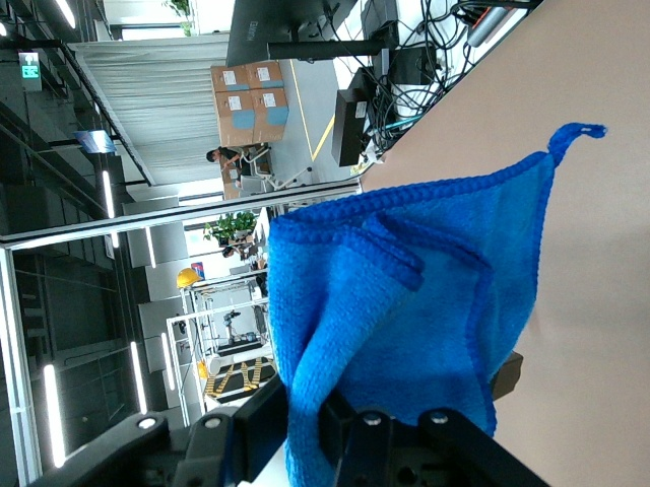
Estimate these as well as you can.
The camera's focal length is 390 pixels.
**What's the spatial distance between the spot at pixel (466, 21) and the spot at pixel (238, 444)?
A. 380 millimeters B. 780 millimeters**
B. 780 millimeters

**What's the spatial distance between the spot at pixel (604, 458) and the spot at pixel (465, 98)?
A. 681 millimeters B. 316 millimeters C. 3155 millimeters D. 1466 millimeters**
A. 681 millimeters

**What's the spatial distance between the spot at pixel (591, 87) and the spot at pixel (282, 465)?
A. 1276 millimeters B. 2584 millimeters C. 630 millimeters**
C. 630 millimeters

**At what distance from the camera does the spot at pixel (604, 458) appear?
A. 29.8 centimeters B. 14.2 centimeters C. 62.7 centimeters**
C. 62.7 centimeters

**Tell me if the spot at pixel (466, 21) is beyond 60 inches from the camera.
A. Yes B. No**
B. No

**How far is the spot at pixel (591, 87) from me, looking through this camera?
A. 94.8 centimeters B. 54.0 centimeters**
B. 54.0 centimeters

